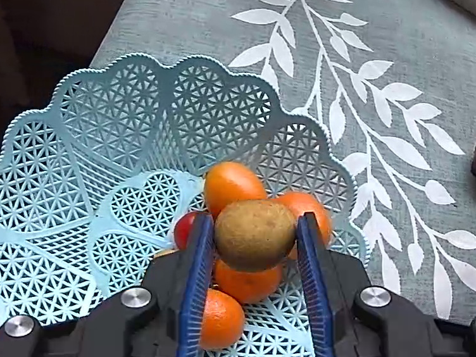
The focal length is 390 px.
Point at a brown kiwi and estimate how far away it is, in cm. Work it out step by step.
Pixel: (254, 233)
Opposite edges: (255, 200), (255, 271)
Apparent size = 271 - 200 = 71 px
True size ≈ 2.3 cm
Depth = focal length · true size / apparent size = 390 · 2.3 / 71 = 12.6 cm
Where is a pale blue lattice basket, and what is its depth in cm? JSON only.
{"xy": [85, 191], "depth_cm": 23.0}
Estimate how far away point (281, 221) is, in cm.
12.3
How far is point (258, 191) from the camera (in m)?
0.231
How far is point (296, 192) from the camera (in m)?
0.231
